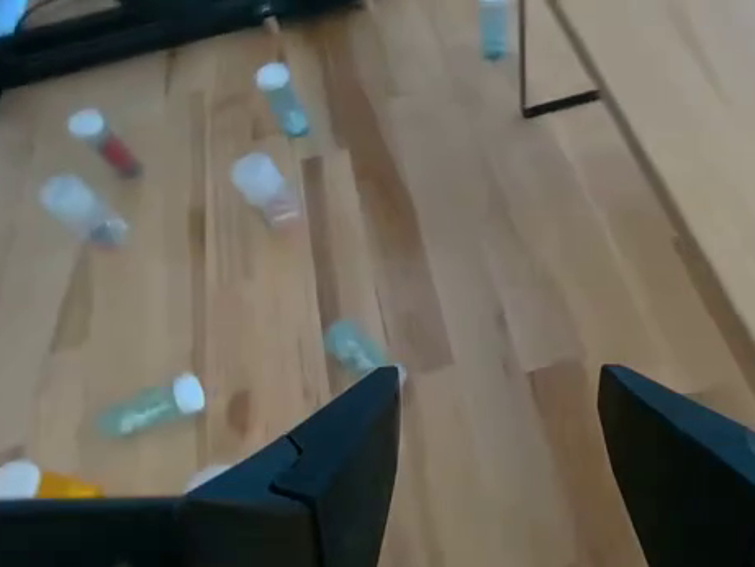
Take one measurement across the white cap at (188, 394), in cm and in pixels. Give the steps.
True size ~ 2.7 cm
Edges: (182, 374), (194, 411)
Size in the image = sqrt((194 - 182)**2 + (411 - 374)**2) = 39 px
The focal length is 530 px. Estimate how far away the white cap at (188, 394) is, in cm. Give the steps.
Distance = focal length * true size / size in the image = 530 * 2.7 / 39 = 36.7 cm
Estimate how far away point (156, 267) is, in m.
0.431
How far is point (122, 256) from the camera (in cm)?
44.0
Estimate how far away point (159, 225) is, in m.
0.452
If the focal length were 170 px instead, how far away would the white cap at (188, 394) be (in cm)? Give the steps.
Distance = focal length * true size / size in the image = 170 * 2.7 / 39 = 11.8 cm
